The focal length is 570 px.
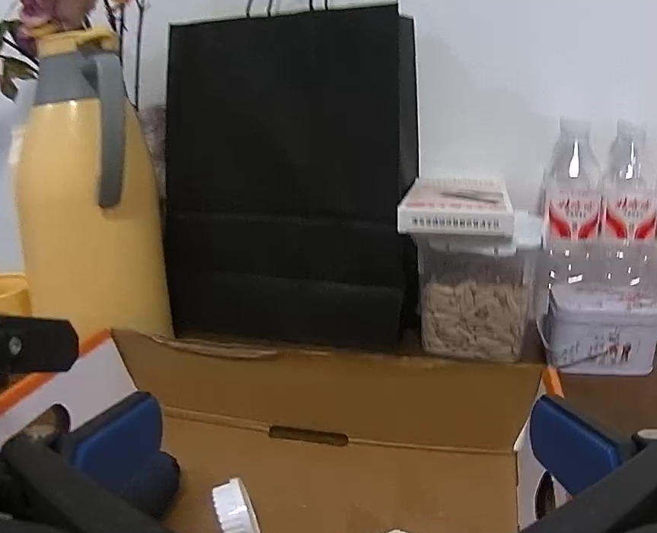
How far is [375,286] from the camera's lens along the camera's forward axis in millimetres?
533

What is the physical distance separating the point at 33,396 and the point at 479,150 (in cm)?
48.4

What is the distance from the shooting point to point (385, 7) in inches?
17.94

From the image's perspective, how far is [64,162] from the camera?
1.445ft

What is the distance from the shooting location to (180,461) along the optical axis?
37.1 centimetres

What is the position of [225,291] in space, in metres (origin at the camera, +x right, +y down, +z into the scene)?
(-0.107, 0.026, 0.586)

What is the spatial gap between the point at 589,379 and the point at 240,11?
1.791 feet

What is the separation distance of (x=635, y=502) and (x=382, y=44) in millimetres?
463

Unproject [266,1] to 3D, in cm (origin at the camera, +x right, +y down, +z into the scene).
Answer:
(-7.3, -30.6, 60.1)

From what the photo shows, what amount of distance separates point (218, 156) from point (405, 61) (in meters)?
0.21

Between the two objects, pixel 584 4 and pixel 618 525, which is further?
pixel 584 4

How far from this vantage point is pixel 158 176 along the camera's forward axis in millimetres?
590

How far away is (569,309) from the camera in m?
0.47

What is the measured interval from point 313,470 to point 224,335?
266mm

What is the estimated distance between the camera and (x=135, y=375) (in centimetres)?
42.7

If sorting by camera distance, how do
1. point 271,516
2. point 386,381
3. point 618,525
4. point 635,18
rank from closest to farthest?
point 618,525
point 271,516
point 386,381
point 635,18

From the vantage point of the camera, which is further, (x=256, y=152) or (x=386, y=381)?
(x=256, y=152)

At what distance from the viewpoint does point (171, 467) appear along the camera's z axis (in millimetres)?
329

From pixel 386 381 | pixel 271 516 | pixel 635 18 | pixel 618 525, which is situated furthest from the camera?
pixel 635 18

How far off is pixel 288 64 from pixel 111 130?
0.19m

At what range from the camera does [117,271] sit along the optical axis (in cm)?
47.4

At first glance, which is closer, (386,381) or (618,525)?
(618,525)

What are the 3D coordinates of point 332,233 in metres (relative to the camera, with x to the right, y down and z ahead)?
(0.004, -0.031, 0.535)
